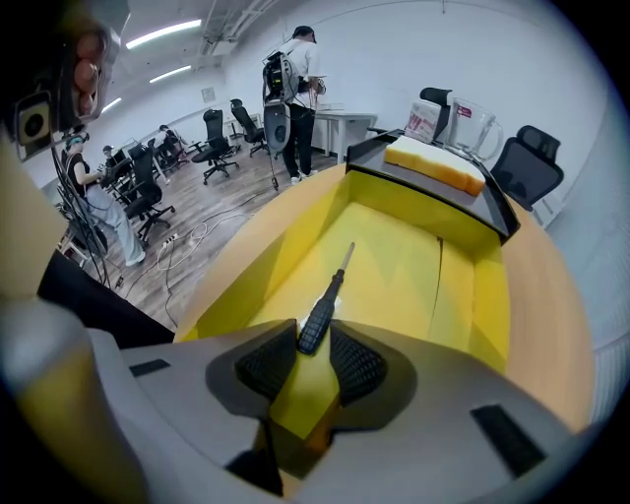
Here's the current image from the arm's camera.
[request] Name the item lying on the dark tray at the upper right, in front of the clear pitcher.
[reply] It is a thick slice of bread, possibly a toy or a sponge.
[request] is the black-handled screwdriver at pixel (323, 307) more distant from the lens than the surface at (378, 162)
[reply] no
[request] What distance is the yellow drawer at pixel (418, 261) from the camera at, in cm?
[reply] 13.9 cm
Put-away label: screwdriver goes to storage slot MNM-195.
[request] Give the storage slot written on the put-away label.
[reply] Slot MNM-195
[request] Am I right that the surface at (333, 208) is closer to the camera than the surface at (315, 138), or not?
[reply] yes
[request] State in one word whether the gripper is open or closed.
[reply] Open
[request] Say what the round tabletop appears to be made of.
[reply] Light wood or wood laminate
